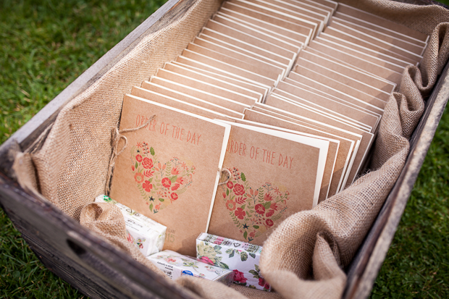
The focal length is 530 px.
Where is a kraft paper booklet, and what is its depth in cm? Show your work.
Location: (170, 169)
Edge pixels: (157, 103), (187, 254)
Size in the image = √((187 - 157)² + (254 - 103)²) = 154 px
Actual size ≈ 19.6 cm
Depth = focal length · actual size / size in the image = 530 · 19.6 / 154 = 67.5 cm
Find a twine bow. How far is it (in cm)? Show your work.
Location: (116, 148)
Edge pixels: (106, 193), (153, 115)
Size in the image = √((153 - 106)² + (193 - 115)²) = 91 px
Actual size ≈ 11.8 cm
Depth = focal length · actual size / size in the image = 530 · 11.8 / 91 = 68.7 cm
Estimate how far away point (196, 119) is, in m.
0.647
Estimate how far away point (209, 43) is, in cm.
74.1
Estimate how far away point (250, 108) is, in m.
0.664
